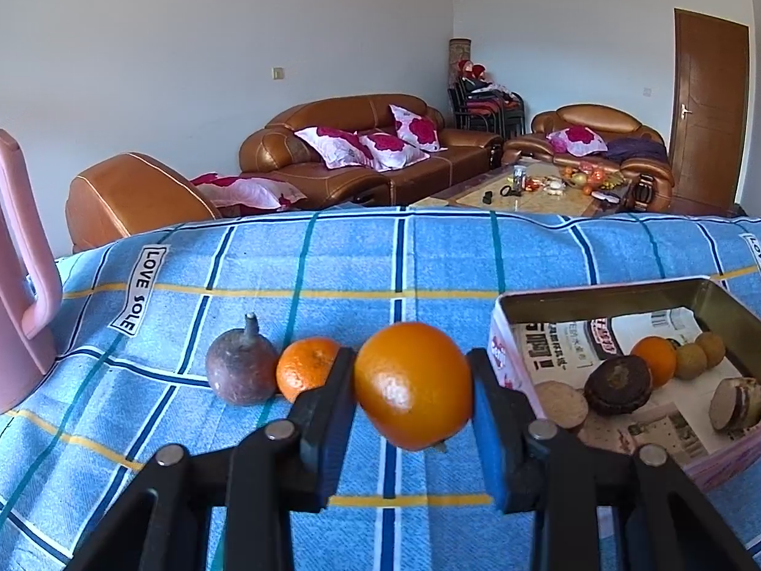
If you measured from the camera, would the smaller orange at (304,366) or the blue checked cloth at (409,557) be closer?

blue checked cloth

